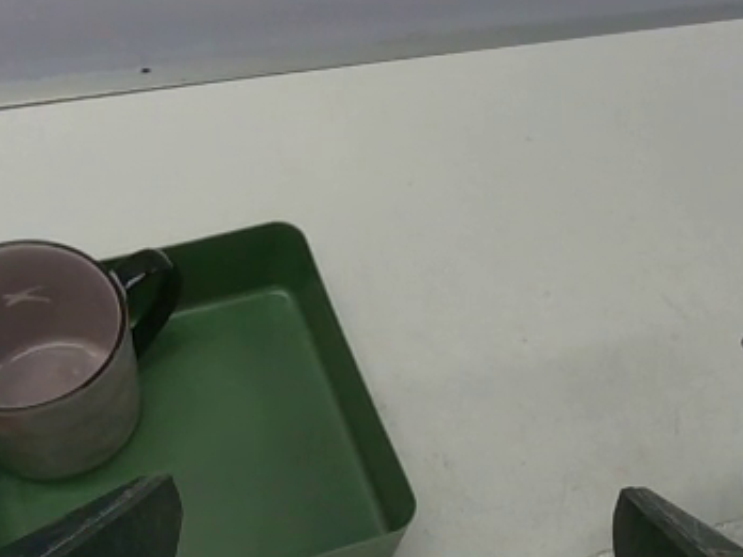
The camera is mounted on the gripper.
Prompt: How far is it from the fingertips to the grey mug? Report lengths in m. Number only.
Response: 0.336

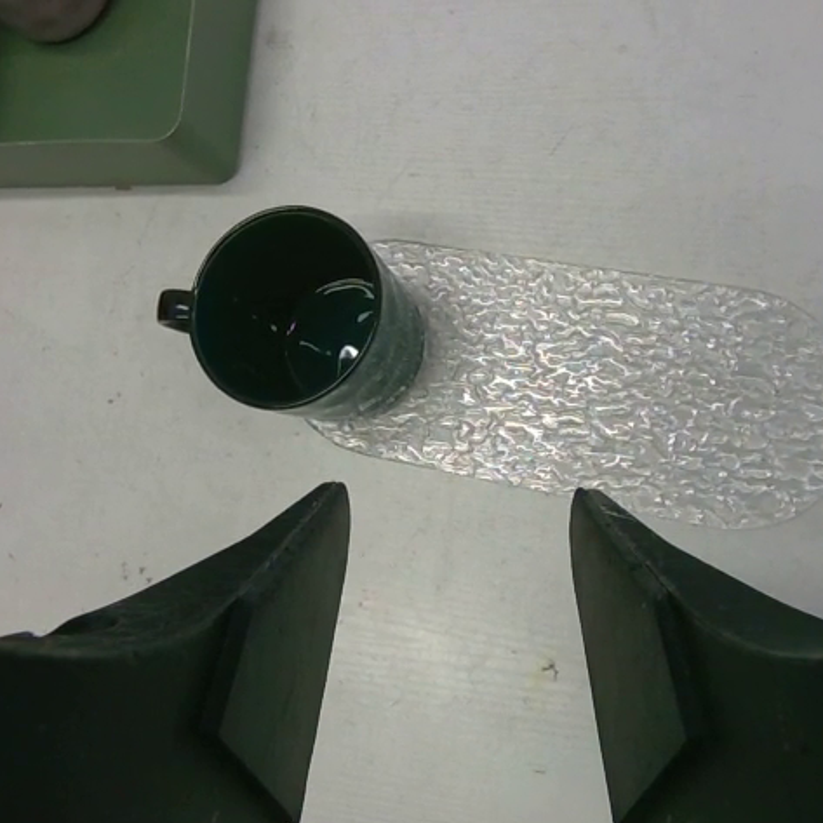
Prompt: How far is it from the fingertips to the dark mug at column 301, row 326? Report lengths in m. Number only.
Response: 0.248

